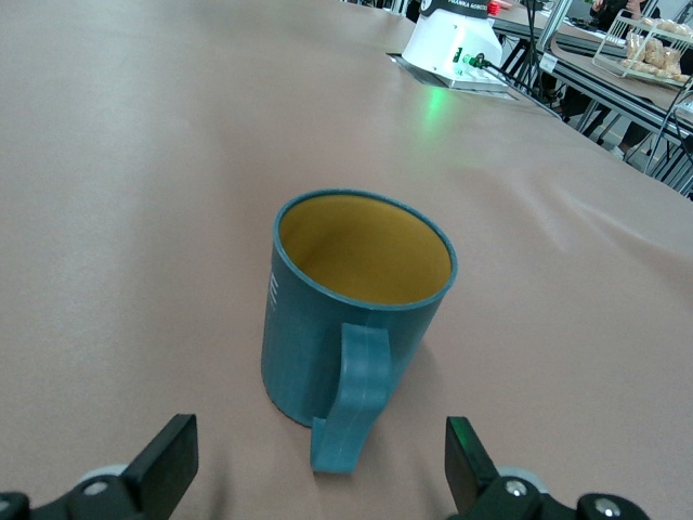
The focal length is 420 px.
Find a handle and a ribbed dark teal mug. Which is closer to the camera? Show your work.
Handle: pixel (338, 439), depth ≈ 16.5 cm
Ribbed dark teal mug: pixel (364, 270), depth ≈ 23.0 cm
Depths: 16.5 < 23.0
Answer: handle
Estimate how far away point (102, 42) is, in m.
0.577
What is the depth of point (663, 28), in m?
1.418
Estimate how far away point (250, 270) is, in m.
0.288
